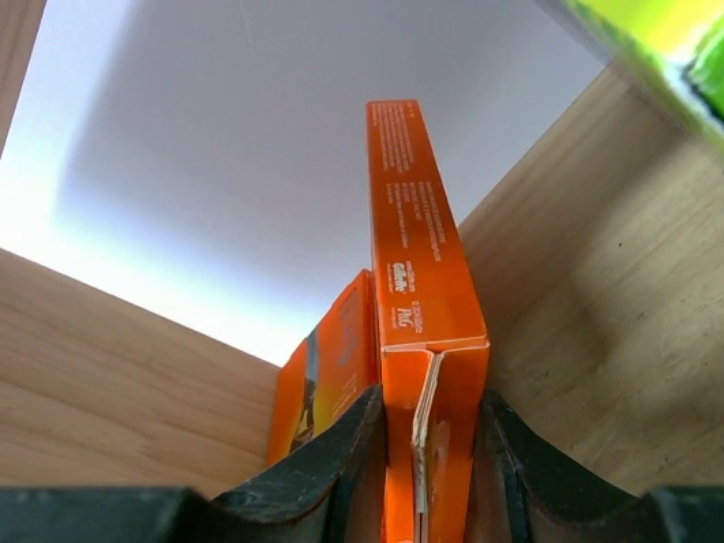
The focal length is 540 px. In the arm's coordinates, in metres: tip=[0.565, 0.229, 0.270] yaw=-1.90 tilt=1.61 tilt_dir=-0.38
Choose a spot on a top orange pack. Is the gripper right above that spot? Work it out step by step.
Top orange pack: at (428, 310)
Spot straight below the gripper: (546, 448)
Error right in the picture ≈ 0.024 m, ignoring height (the point only appears left of the landing spot because of the viewpoint)
Error up in the picture ≈ 0.003 m
Picture right, in the arm's axes = (cos(yaw), sin(yaw)) = (cos(-1.90), sin(-1.90)) = (-0.323, -0.946)
Picture up, in the arm's axes = (-sin(yaw), cos(yaw)) = (0.946, -0.323)
Move = error right * picture right + error up * picture up = 0.024 * (-0.323, -0.946) + 0.003 * (0.946, -0.323) = (-0.005, -0.024) m
Goal = tip + move = (0.565, 0.229) + (-0.005, -0.024) = (0.560, 0.205) m
Distance to move = sqrt((-0.005)^2 + (-0.024)^2) = 0.025 m
Lined up (within 0.02 m)? 0.025 >= 0.02, so no
